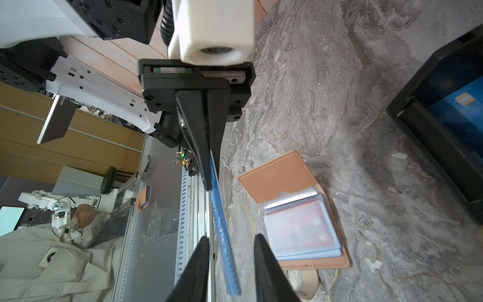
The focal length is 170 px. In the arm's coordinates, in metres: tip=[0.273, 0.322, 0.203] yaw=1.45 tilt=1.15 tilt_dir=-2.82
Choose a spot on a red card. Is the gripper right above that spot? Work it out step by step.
Red card: at (300, 227)
Where the gripper would land: (329, 244)
Offset right in the picture ≈ -0.032 m
Offset up in the picture ≈ 0.020 m
Picture right, in the arm's axes = (cos(yaw), sin(yaw)) = (cos(1.45), sin(1.45)) = (0.121, 0.993)
Picture up, in the arm's axes = (-sin(yaw), cos(yaw)) = (-0.993, 0.121)
Move = offset right · picture right + offset up · picture up = -0.032 · (0.121, 0.993) + 0.020 · (-0.993, 0.121) = (-0.024, -0.029) m
New position = tip + move = (0.273, 0.322) + (-0.024, -0.029) = (0.249, 0.293) m
Length of the move = √((-0.024)² + (-0.029)²) = 0.038 m
Lined up (within 0.02 m)? 0.038 ≥ 0.02, so no
